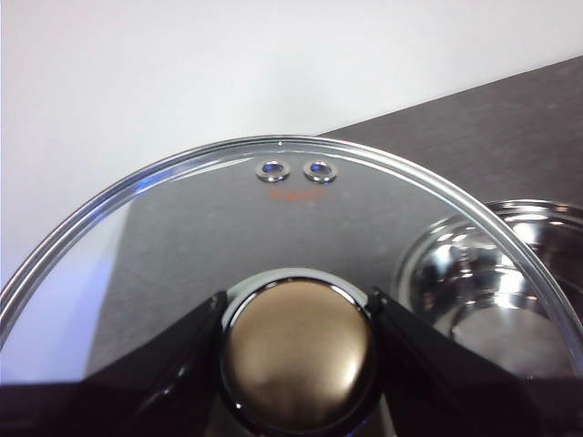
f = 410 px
<question>Along the viewing direction, how far away is the surface at x=31, y=237 in centimeters? Reply in plain English.</question>
<answer>Roughly 90.3 centimeters.</answer>
<question>Given 24 centimeters, is the surface at x=360, y=309 nearer the camera than that? Answer yes or no.</question>
<answer>Yes</answer>
<question>Is it the surface at x=407, y=391 or the surface at x=185, y=93 that's farther from the camera? Reply in plain English.</question>
<answer>The surface at x=185, y=93 is further away.</answer>
